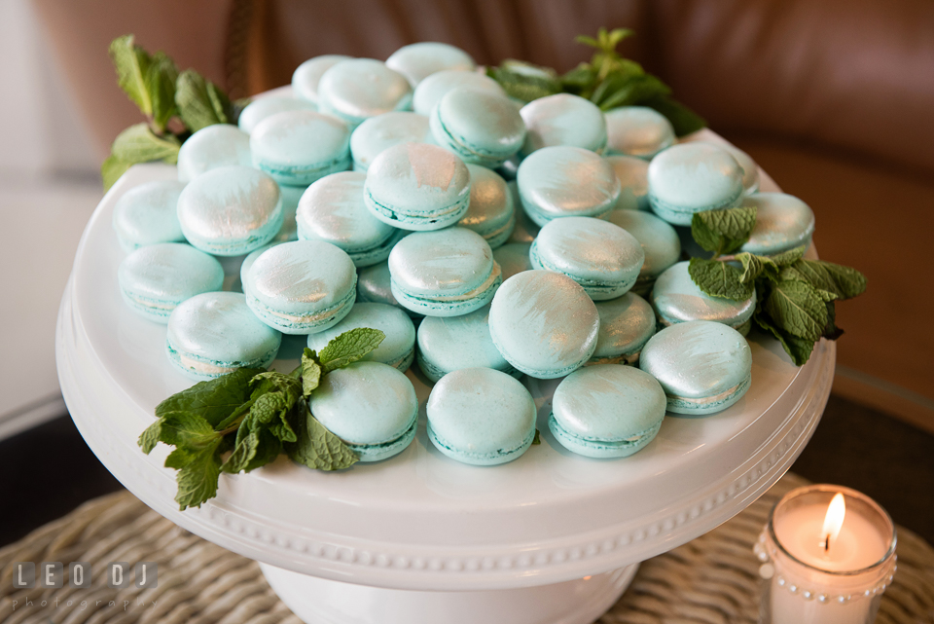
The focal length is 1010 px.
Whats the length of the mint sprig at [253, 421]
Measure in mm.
99mm
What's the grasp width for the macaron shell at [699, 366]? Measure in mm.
44mm
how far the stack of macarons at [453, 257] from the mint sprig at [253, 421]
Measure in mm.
106mm
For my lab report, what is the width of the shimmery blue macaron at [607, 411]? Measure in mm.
45mm
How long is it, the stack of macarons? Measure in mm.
276mm
